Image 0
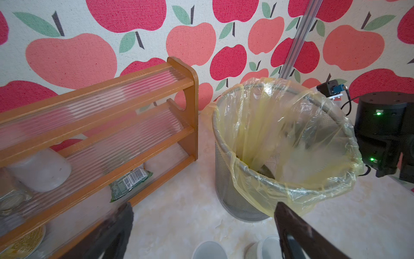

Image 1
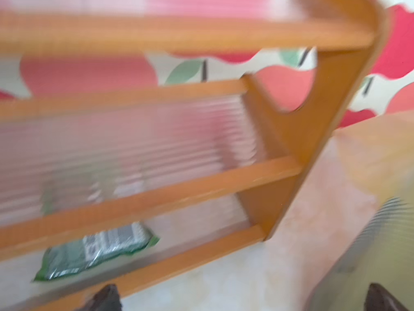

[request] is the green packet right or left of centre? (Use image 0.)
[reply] Left
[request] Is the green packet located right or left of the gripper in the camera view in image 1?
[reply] Left
